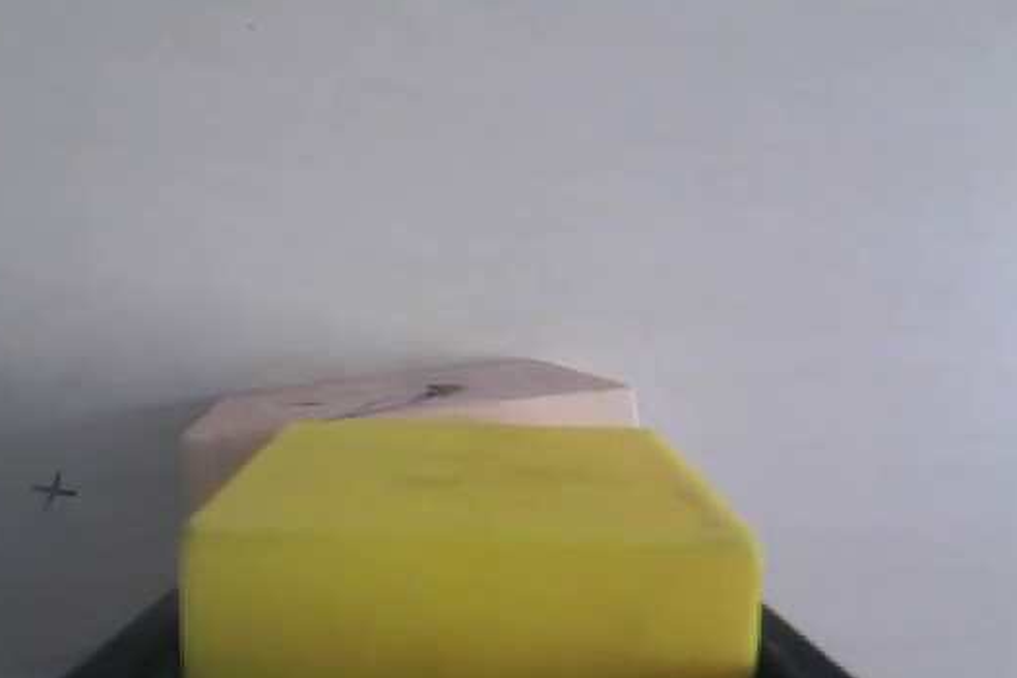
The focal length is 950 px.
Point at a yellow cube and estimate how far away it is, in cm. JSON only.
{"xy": [471, 638], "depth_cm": 9.6}
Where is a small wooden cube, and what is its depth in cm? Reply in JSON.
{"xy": [510, 390], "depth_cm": 18.0}
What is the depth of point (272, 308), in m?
0.232
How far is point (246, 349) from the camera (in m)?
0.232
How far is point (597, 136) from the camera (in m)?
0.239
